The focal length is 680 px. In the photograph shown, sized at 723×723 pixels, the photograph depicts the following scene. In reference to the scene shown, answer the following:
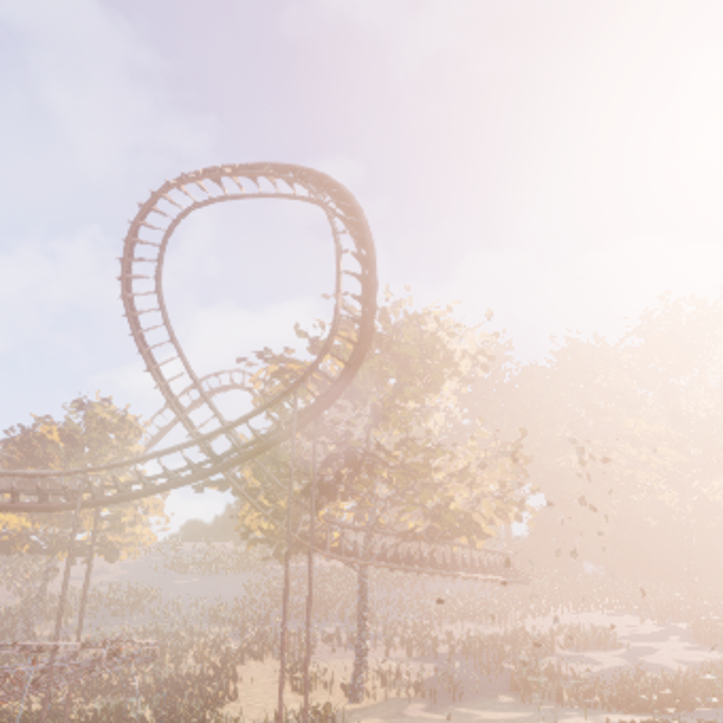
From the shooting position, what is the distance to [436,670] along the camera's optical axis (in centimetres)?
3605

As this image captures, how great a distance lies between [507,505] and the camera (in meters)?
32.6

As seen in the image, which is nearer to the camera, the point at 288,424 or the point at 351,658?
the point at 288,424

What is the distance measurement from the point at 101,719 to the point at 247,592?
35228 mm

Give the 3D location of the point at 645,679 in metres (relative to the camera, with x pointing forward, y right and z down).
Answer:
(34.31, 14.94, 16.67)

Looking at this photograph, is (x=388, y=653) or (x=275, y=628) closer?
(x=388, y=653)

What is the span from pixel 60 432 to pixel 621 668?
119 ft

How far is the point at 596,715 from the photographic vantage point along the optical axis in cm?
2818

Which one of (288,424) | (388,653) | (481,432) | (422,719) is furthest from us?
(388,653)

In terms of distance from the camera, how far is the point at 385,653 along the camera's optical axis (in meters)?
41.0

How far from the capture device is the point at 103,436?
44.8 metres

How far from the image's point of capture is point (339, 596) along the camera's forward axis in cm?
5975

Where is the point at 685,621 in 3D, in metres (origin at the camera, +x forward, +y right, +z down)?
(49.11, 24.54, 19.68)

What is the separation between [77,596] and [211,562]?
52.8 feet

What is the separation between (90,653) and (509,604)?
31933mm

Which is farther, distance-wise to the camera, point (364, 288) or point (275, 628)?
point (275, 628)

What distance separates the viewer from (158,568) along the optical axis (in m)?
72.7

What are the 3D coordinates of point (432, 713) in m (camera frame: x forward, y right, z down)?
(30.44, 3.34, 15.90)

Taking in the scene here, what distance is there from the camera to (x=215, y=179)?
31.4m

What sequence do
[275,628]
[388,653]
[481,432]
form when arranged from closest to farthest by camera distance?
[481,432] < [388,653] < [275,628]

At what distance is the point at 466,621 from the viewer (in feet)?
174

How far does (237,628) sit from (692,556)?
123 feet

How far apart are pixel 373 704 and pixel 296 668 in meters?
6.10
